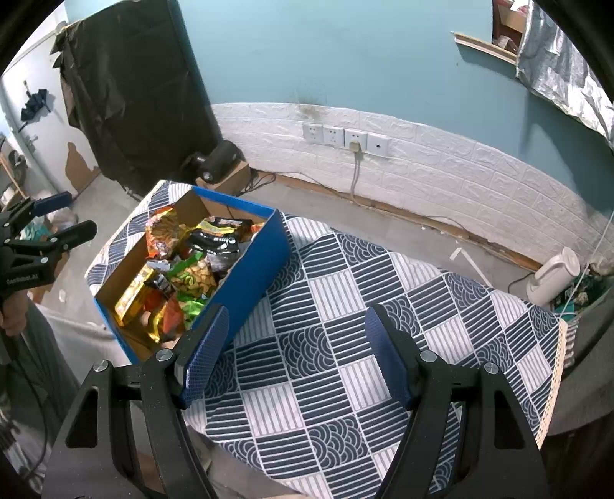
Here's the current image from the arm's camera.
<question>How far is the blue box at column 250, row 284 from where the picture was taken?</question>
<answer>about 13.4 inches</answer>
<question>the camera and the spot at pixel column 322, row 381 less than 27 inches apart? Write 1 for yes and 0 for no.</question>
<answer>1</answer>
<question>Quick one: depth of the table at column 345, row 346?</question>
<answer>about 13.0 inches</answer>
